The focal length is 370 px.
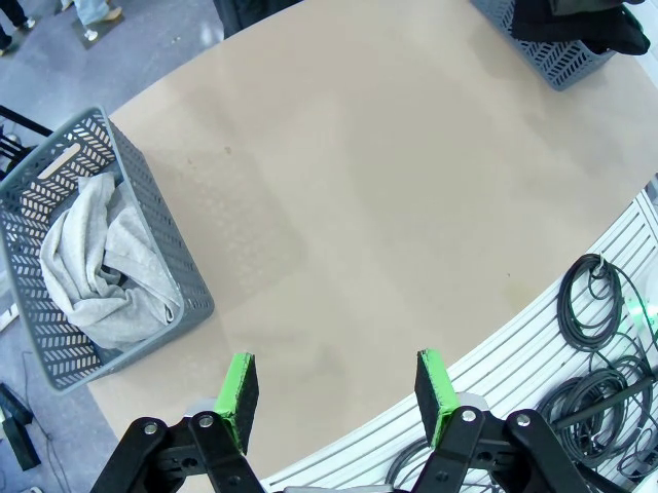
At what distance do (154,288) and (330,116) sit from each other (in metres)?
0.325

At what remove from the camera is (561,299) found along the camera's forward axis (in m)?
0.584

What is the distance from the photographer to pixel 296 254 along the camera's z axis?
18.63 inches

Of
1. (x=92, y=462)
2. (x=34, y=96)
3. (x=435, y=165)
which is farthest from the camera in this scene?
(x=34, y=96)

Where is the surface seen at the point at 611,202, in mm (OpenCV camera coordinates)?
(457, -75, 474)

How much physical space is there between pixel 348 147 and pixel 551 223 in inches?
12.38

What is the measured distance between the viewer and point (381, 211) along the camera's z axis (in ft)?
1.570

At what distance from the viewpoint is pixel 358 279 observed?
46.7 cm

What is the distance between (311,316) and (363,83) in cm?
33.9

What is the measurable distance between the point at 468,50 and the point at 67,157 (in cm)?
64.7

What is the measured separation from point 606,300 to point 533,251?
12.03 inches

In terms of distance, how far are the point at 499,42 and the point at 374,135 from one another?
0.982ft

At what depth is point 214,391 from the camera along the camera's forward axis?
0.450m

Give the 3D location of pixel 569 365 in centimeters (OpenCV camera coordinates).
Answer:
(45.7, 22.0, 57.7)

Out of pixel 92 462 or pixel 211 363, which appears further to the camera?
pixel 92 462

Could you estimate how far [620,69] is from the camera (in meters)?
0.512

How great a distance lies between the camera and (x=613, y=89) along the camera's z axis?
505mm

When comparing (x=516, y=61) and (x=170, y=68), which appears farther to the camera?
(x=170, y=68)

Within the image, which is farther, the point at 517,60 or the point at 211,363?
the point at 517,60

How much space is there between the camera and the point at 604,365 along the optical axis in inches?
22.37

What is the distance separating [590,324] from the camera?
22.89 inches

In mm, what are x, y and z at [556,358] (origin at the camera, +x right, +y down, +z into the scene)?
(425, 204, 579)

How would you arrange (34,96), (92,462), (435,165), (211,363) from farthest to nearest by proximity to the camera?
(34,96), (92,462), (435,165), (211,363)
